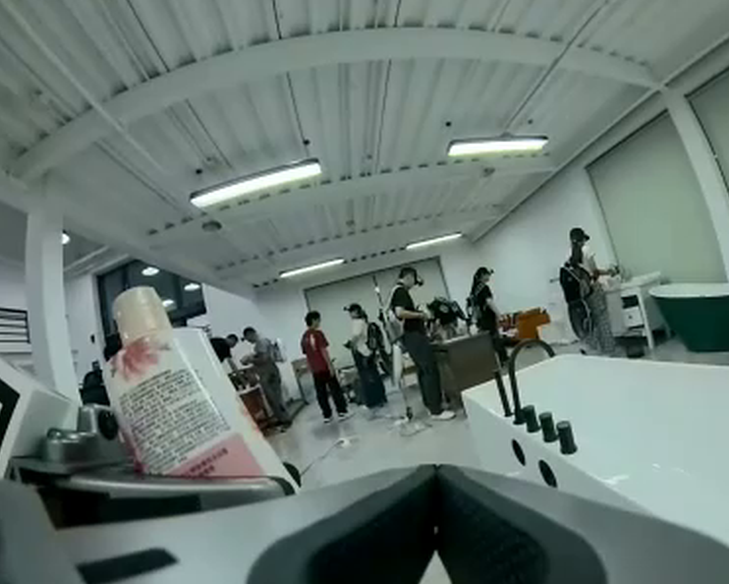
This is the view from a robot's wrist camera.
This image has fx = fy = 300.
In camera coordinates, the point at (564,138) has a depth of 3.41 meters.
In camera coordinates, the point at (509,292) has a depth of 6.11 meters.
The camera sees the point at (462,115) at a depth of 2.80 meters.
